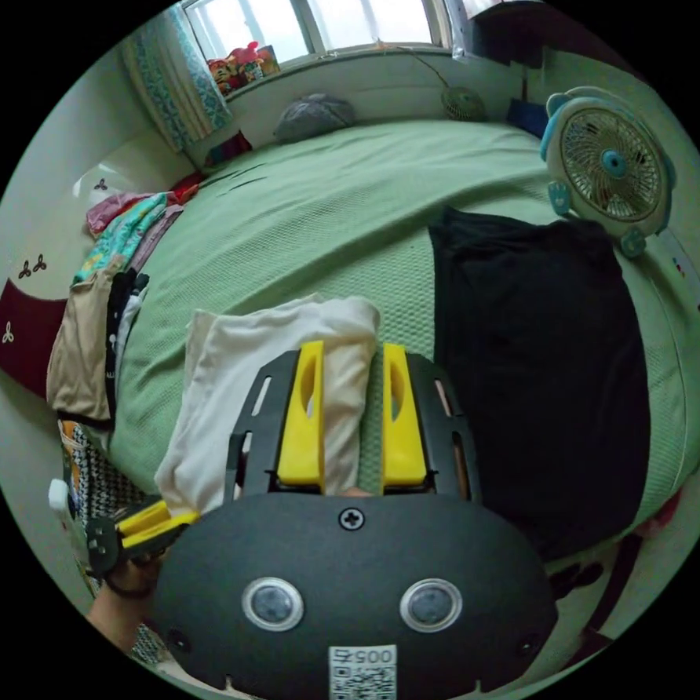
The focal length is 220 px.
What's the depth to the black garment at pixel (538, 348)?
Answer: Approximately 17.5 centimetres.
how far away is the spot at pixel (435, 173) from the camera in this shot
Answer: Approximately 37.3 centimetres.
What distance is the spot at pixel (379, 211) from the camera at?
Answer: Approximately 34.4 centimetres.
